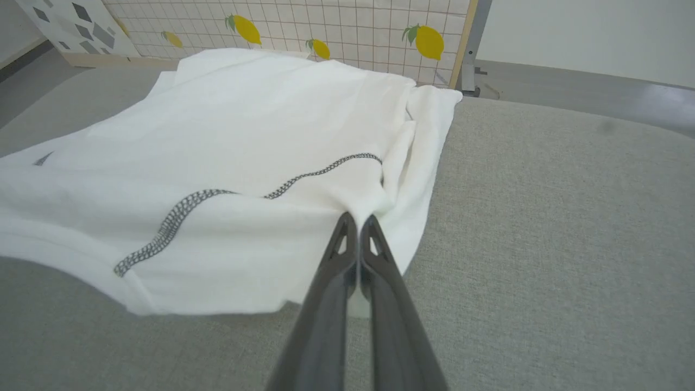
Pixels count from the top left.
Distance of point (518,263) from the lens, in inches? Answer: 7.8 inches.
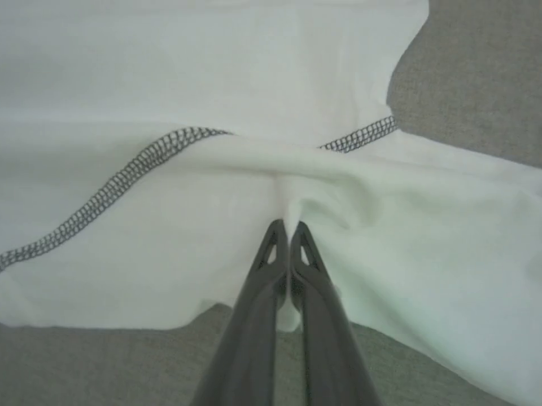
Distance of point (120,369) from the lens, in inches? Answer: 4.7 inches.
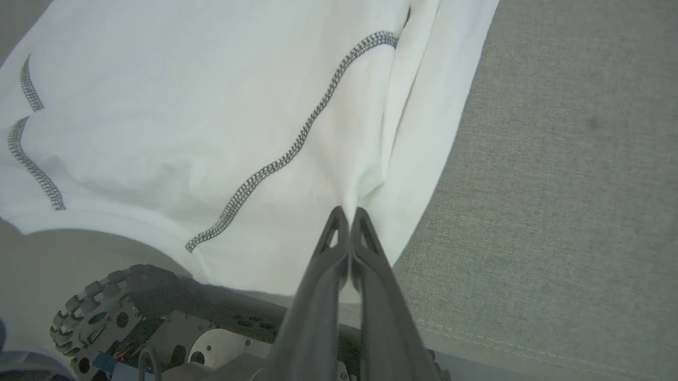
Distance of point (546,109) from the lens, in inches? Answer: 5.1 inches.
